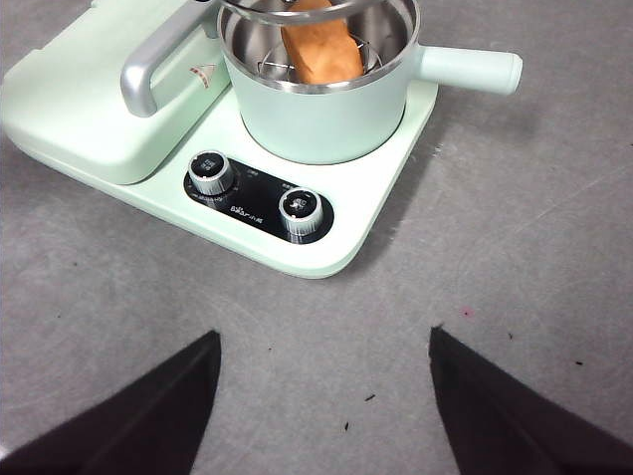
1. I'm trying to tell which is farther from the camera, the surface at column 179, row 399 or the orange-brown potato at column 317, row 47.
The orange-brown potato at column 317, row 47 is the more distant one.
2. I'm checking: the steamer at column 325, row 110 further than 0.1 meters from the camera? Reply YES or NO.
YES
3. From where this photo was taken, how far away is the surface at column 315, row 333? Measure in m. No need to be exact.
It's about 0.37 meters away.
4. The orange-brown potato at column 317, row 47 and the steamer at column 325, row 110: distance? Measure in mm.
Roughly 54 millimeters in a straight line.
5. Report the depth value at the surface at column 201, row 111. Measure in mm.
Roughly 411 millimeters from the viewpoint.
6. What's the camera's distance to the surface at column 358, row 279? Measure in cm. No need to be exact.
It's roughly 39 centimeters from the lens.
